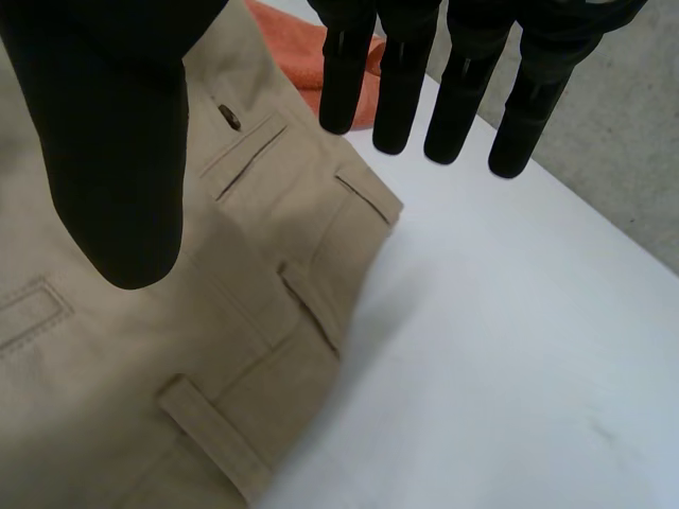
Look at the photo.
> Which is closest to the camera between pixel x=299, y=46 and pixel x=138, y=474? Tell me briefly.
Pixel x=138, y=474 sits closer.
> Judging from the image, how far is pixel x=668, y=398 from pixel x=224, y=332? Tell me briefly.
37.8 centimetres
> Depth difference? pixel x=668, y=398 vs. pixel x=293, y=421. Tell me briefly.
Looks like 16.8 centimetres.
